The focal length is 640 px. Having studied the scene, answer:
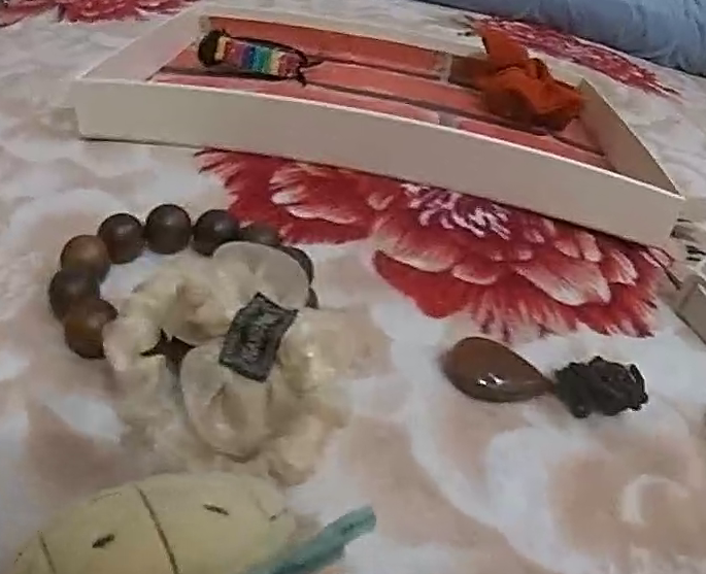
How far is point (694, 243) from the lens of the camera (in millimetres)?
358

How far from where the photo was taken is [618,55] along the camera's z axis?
0.836 meters

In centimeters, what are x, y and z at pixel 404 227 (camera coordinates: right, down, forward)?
(2.4, -2.8, 29.5)

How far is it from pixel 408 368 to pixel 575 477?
0.067 meters

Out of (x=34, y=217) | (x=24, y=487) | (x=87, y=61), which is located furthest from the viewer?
(x=87, y=61)

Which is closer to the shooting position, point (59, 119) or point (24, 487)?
point (24, 487)

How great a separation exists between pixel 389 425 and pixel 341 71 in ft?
1.160

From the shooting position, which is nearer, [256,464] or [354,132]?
[256,464]

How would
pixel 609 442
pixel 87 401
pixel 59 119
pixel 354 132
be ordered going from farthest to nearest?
1. pixel 59 119
2. pixel 354 132
3. pixel 609 442
4. pixel 87 401

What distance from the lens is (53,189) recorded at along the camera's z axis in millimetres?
277

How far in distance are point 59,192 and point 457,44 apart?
0.357 metres

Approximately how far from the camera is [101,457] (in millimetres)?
161

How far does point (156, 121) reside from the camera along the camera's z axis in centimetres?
31.4

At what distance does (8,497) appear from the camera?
143mm

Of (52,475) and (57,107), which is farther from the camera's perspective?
(57,107)

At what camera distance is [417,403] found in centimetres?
19.9

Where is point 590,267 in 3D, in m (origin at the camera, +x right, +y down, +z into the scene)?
(0.119, -0.014, 0.305)

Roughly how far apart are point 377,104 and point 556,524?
318mm

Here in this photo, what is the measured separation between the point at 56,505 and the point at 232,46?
14.28 inches

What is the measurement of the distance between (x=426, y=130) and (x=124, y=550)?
0.251 meters

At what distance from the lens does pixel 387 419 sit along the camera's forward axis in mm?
190

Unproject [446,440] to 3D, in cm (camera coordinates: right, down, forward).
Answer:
(2.9, 4.6, 18.8)

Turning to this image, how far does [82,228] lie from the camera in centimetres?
25.4
